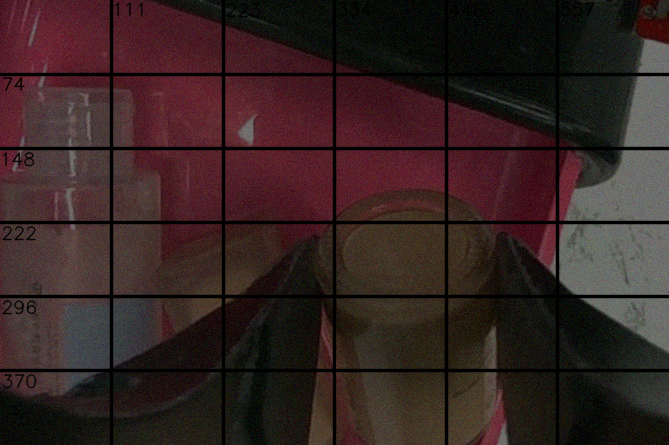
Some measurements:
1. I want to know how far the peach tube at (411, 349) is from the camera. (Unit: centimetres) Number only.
13.3
